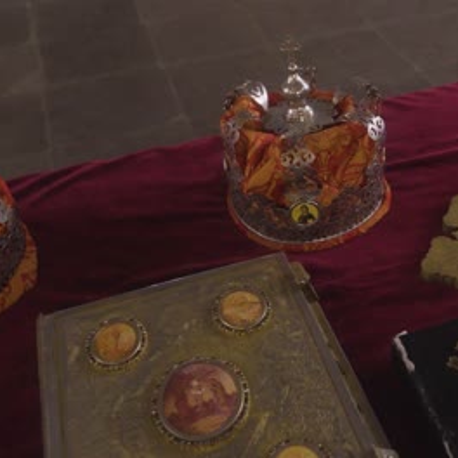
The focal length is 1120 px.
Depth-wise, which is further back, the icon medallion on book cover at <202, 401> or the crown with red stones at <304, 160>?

crown with red stones

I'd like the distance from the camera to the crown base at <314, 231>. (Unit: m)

1.28

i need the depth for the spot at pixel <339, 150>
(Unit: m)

1.26

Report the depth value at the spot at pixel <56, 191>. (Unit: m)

1.40

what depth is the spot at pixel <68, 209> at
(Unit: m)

1.37

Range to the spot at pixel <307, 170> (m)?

1.25

